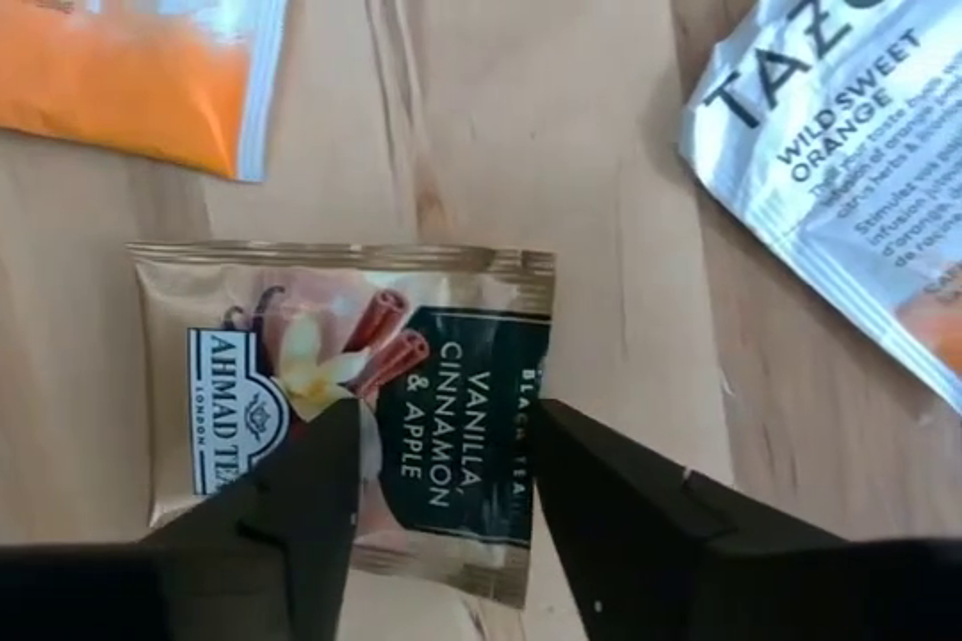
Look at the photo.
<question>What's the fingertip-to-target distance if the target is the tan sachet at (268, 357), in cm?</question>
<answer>3.7 centimeters</answer>
